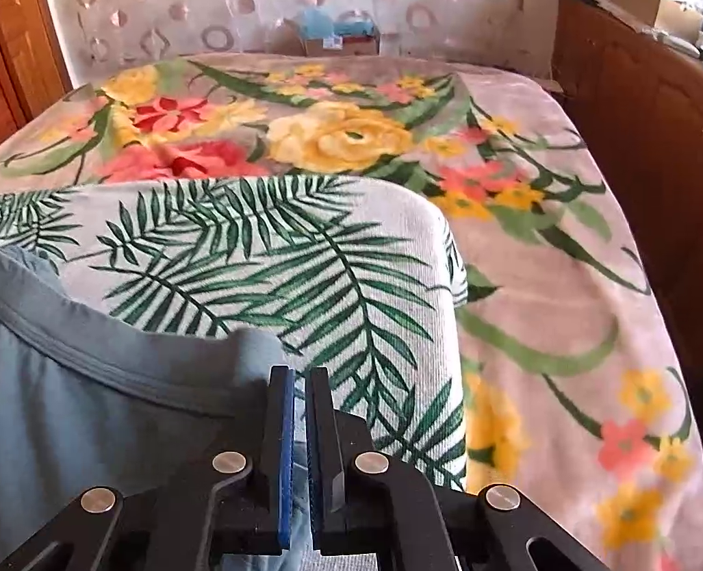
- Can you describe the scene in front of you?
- I'm looking across a bed-like surface covered with a large printed fabric, with a smaller patterned cloth-covered surface in front of it. A grey-blue piece of clothing lies close to my black gripper on the left. There is brown wooden furniture on the right and a patterned wall at the back.
- Compute the depth of pixel (582, 53) in camera coordinates.
- 133 centimeters.
- Taking depth into account, what's the distance between pixel (457, 427) and the floral blanket at pixel (540, 286)?
- 46 centimeters.
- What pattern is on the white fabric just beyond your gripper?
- It has a pattern of green palm or fern-like leaves.
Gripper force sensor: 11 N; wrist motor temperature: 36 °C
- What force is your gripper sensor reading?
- My gripper force sensor reads 11 N.
- depth of the floral blanket at pixel (540, 286) relative to pixel (414, 422), how much more
- 40 centimeters.
